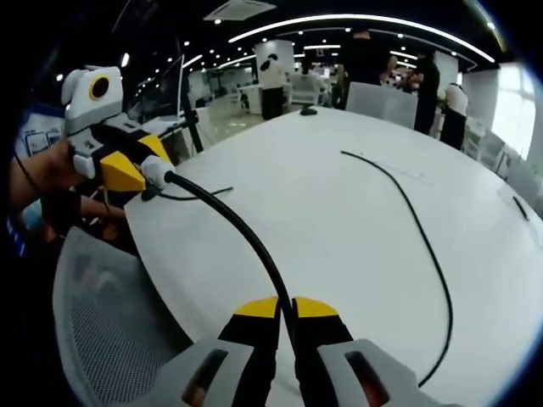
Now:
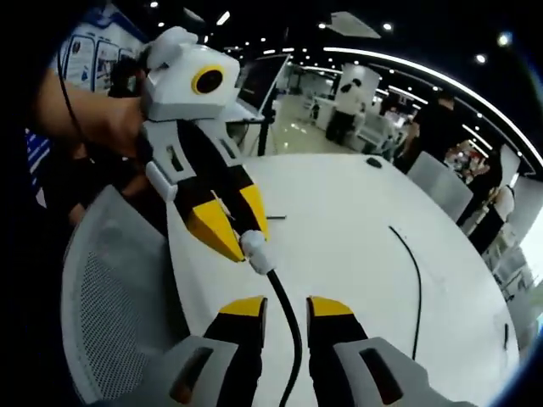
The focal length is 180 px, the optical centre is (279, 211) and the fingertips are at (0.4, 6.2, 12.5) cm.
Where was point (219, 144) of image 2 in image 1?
[122, 126]
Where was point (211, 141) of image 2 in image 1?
[116, 127]
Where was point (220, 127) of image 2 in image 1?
[122, 117]
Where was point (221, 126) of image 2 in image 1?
[123, 116]
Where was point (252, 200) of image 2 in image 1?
[149, 142]
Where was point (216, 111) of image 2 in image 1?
[116, 107]
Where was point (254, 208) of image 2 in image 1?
[151, 145]
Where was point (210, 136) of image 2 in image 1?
[115, 125]
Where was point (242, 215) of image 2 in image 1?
[141, 153]
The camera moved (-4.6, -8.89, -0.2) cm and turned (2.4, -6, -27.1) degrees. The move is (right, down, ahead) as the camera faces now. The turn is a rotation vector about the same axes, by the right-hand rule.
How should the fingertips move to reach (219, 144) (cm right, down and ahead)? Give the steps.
Same point in image 1: (122, 126)
Lens distortion: too large to triangulate
Estimated depth ≈ 13.8 cm
Right of the camera ≈ -5.1 cm
Down from the camera ≈ -5.6 cm
From the fingertips = (right, down, depth) - fingertips = (-5.1, -5.6, 13.8) - (0.4, 6.2, 12.5) = (-5.5, -11.8, 1.3) cm
Is that point where the fingertips would close? no
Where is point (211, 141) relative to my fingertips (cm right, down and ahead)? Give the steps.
Same point in image 1: (116, 127)
Lens distortion: too large to triangulate
Estimated depth ≈ 13.4 cm
Right of the camera ≈ -5.6 cm
Down from the camera ≈ -5.8 cm
From the fingertips = (right, down, depth) - fingertips = (-5.6, -5.8, 13.4) - (0.4, 6.2, 12.5) = (-6.0, -12.0, 0.9) cm
Is that point where the fingertips would close? no
